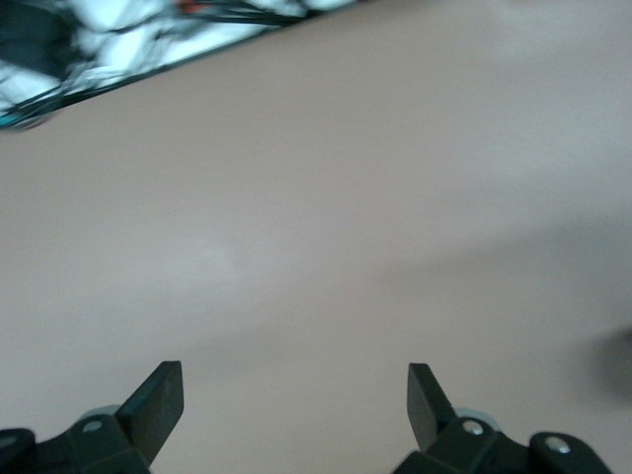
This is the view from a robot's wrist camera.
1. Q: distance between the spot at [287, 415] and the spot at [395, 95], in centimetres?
39.6 cm
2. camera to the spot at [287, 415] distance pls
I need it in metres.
0.461 m
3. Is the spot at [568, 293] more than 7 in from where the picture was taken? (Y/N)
Y
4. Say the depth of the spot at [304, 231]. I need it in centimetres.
45.0 cm
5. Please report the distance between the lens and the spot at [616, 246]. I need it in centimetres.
40.4 cm
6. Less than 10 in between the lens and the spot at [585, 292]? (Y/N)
N
